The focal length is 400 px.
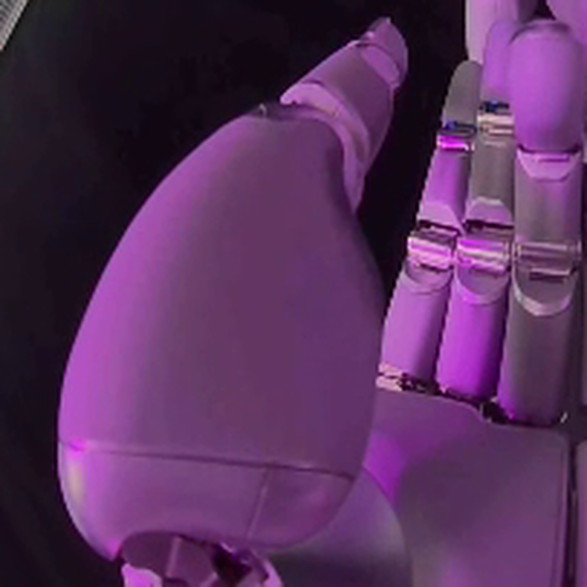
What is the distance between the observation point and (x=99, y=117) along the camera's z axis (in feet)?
2.801

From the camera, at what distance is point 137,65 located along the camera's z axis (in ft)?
2.729

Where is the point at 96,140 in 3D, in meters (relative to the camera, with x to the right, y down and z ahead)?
(-0.481, -0.265, 0.850)

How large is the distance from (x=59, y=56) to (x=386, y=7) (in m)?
0.912

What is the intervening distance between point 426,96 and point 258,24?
0.383 m

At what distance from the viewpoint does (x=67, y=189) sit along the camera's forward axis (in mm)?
866

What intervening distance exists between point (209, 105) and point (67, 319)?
1.661 feet

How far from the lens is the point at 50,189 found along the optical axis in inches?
34.80

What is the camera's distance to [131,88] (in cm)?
83.1

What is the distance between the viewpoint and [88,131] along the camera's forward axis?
86.2 centimetres

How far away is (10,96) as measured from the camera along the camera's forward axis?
982 millimetres

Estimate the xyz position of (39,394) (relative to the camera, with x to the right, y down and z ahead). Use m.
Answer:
(-0.609, 0.225, 0.856)

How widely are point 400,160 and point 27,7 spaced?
1.303m

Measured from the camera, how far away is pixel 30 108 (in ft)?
3.096

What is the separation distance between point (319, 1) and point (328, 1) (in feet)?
0.063

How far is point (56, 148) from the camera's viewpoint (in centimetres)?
89.1

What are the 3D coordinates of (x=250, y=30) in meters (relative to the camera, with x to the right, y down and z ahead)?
(-0.105, -0.439, 0.744)

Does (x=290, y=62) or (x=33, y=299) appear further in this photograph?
(x=33, y=299)

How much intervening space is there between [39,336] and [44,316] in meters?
0.044

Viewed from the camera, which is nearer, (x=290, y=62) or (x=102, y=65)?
(x=290, y=62)
